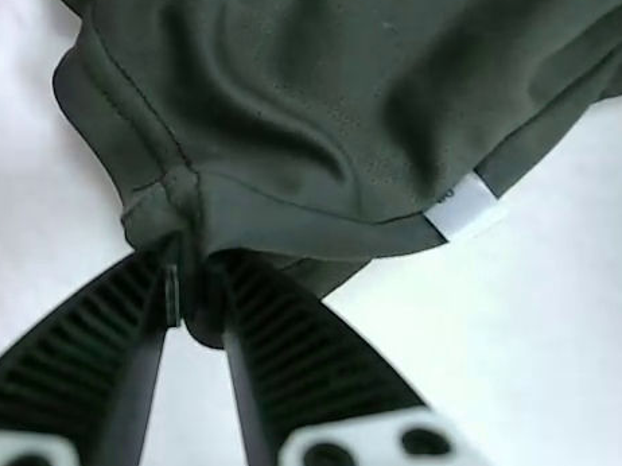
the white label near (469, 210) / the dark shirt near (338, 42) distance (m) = 0.06
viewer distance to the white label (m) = 0.16
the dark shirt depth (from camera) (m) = 0.15
